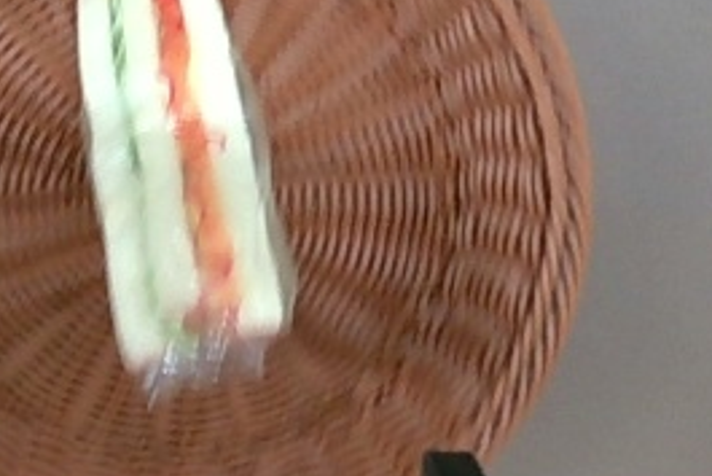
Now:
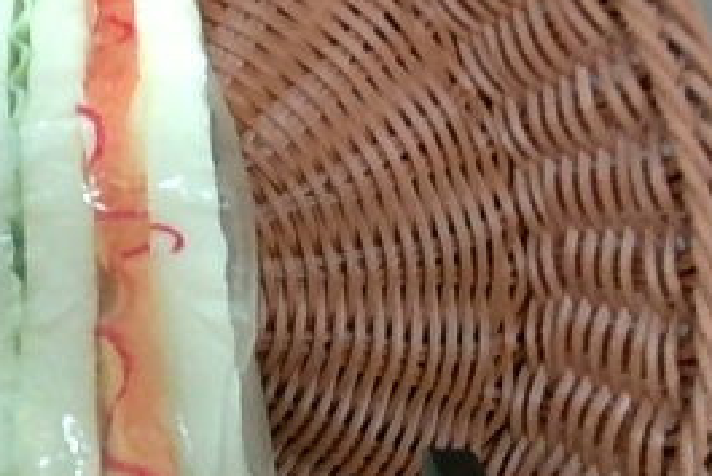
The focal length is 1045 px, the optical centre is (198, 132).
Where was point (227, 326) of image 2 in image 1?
[254, 182]
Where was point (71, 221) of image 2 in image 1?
[161, 141]
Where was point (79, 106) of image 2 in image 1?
[156, 74]
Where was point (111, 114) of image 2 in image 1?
[176, 77]
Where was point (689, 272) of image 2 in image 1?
[541, 134]
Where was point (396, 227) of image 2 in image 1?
[365, 127]
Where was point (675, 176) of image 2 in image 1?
[527, 75]
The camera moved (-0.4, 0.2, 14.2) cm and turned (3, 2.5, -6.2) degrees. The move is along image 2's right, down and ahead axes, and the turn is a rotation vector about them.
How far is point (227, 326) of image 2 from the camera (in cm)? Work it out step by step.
Match in image 1: (254, 182)
Lens distortion: small
With the camera's turn undone = (254, 182) rotated by (-3, -2.5, 6.2) degrees = (200, 240)
Shift in y = 240 − 326 = -86 px
Pixels from centre = 240 − 132 = 108 px
Depth = (focal length × move down − pixels from centre × move ahead) / shift = (1045 × 0.2 − 108 × 14.2) / (-86) = (209 − 1533.6) / (-86) = -1324.6 / (-86) = 15.4 cm
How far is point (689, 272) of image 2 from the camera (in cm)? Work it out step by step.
Match in image 1: (541, 134)
Lens distortion: small
With the camera's turn undone = (541, 134) rotated by (-3, -2.5, 6.2) degrees = (487, 223)
Shift in x = 487 − 689 = -202 px
Pixels from centre = 487 − 198 = 289 px
Depth = (focal length × move right − pixels from centre × move ahead) / shift = (1045 × (-0.4) − 289 × 14.2) / (-202) = (-418 − 4103.8) / (-202) = -4521.8 / (-202) = 22.4 cm
